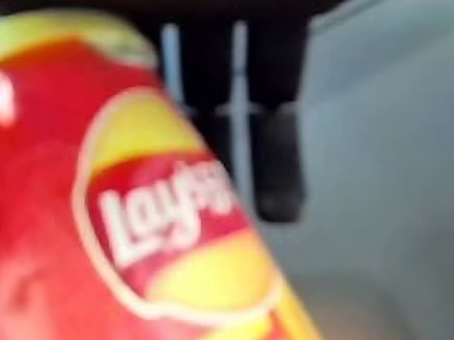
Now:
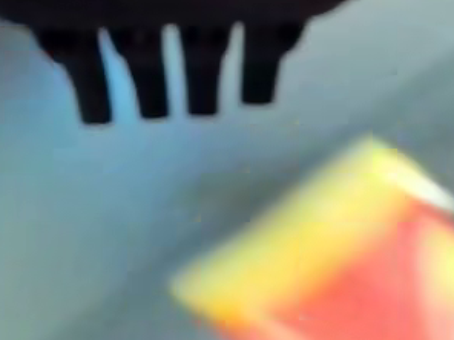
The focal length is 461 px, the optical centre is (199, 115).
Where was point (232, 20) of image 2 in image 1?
on the gripper
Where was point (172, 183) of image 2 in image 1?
hidden
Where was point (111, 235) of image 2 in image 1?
hidden
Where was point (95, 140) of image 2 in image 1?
out of view
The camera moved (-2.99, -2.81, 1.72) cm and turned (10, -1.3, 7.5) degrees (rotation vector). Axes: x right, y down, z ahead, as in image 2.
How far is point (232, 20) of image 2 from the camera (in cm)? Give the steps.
Match in image 1: it moves with the camera, so can't triangulate
Estimated depth ≈ 7.5 cm
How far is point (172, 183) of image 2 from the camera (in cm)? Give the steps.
Match in image 1: hidden, so can't triangulate
Estimated depth ≈ 30.0 cm
